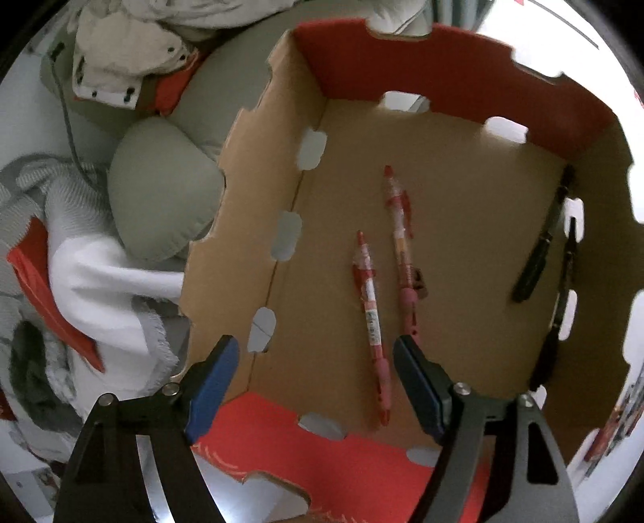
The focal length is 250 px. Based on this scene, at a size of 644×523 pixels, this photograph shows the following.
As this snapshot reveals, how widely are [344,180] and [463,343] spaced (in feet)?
0.389

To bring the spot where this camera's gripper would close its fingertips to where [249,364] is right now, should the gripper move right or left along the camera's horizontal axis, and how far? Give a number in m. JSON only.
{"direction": "left", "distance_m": 0.046}

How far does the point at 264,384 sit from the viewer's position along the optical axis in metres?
0.159

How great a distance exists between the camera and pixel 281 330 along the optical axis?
0.507ft

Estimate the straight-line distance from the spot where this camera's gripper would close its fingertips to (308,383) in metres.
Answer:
0.040

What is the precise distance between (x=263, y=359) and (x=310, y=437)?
6.2cm

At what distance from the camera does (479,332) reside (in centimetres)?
11.4

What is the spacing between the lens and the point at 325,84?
135mm

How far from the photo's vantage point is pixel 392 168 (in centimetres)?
13.4

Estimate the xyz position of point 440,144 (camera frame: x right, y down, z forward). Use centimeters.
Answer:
(7.7, -8.0, 12.5)

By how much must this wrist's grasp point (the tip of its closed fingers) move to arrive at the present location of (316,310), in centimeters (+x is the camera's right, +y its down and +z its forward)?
(0.0, -1.3, 1.7)

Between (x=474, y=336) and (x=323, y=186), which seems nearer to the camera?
(x=474, y=336)

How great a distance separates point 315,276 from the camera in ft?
0.485

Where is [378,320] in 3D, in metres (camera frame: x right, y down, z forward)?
(0.033, 0.026, 0.132)

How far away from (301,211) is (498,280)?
0.126m

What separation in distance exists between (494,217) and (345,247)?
92 mm

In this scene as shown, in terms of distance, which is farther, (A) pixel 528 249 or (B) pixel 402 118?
(B) pixel 402 118

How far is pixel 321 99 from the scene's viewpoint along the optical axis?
0.144 m

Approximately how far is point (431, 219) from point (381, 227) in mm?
29

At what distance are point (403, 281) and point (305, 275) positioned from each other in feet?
0.190

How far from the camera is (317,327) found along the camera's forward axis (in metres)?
0.147

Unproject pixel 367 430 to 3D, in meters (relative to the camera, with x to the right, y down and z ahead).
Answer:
(0.032, 0.101, 0.134)

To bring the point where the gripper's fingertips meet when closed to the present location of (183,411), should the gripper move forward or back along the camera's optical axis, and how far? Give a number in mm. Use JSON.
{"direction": "back", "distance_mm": 68}

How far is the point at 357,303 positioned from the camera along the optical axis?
0.139 meters
